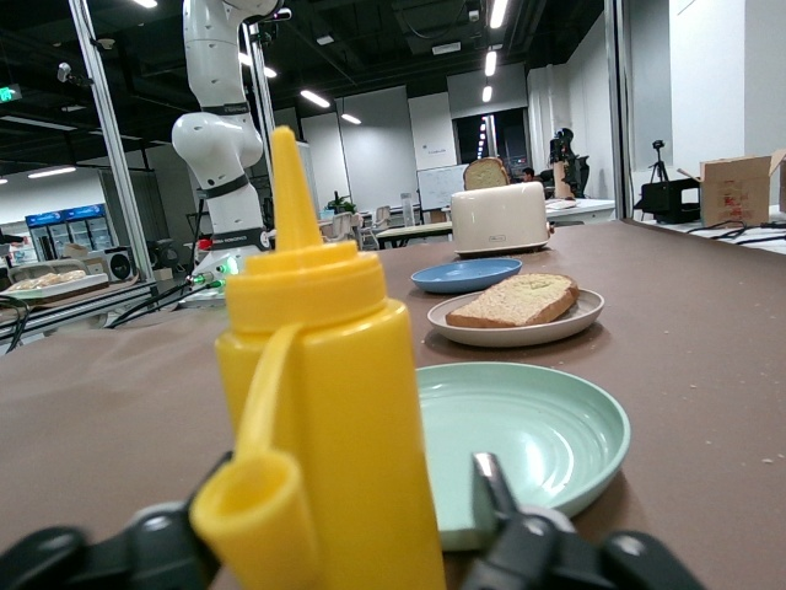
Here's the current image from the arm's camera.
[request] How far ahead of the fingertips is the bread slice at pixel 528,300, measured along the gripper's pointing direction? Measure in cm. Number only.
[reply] 39.3
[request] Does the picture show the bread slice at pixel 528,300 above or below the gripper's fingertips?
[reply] above
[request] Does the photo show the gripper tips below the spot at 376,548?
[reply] no
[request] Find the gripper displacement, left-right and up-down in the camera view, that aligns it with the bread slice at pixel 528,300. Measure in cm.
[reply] right: 16.9 and up: 1.0
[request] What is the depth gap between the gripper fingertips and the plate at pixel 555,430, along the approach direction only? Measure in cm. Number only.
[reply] 13.1
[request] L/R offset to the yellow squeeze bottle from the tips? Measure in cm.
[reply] left: 0.6
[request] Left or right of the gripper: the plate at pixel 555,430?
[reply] right
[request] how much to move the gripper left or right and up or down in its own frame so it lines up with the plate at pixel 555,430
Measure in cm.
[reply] right: 11.3 and down: 4.0
